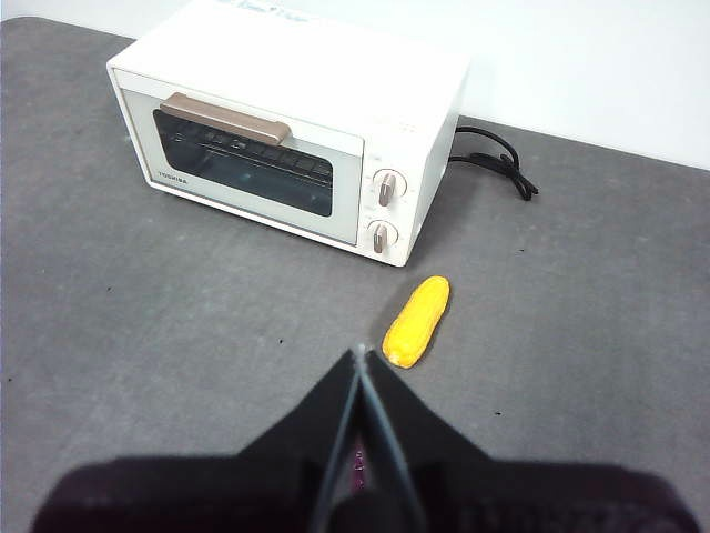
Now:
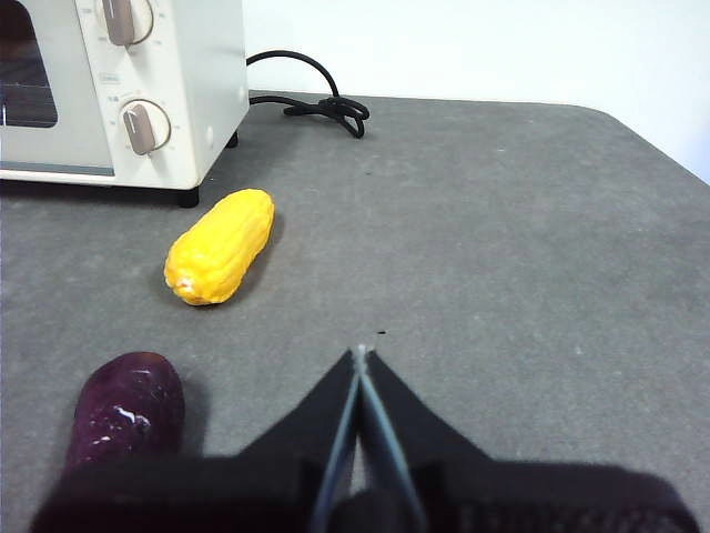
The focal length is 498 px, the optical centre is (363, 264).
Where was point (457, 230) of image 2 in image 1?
[574, 331]
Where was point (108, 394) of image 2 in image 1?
hidden
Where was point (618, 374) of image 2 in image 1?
hidden
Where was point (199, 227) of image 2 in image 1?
[405, 317]
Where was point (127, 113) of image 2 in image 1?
[376, 233]
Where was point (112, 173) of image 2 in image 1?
[355, 245]
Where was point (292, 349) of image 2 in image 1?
[444, 410]
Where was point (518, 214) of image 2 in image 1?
[627, 324]
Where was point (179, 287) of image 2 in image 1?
[390, 357]
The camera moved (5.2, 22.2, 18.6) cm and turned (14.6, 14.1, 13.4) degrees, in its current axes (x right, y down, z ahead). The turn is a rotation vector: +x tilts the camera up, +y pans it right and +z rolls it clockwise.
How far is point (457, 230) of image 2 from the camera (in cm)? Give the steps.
Same point in image 1: (574, 331)
Lens distortion: small
Corrected for the turn = (574, 331) rotated by (-14.6, -14.1, -13.4) degrees = (473, 419)
Parallax in y = 419 - 230 = 189 px
Pixels from centre = 419 - 264 = 155 px
Depth = (focal length * move down - pixels from centre * move ahead) / parallax = (498 * 22.2 - 155 * 18.6) / 189 = (11055.6 - 2883) / 189 = 8172.6 / 189 = 43.2 cm
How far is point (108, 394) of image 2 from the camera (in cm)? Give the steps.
Same point in image 1: hidden, so can't triangulate
Depth by eye ~ 20.6 cm
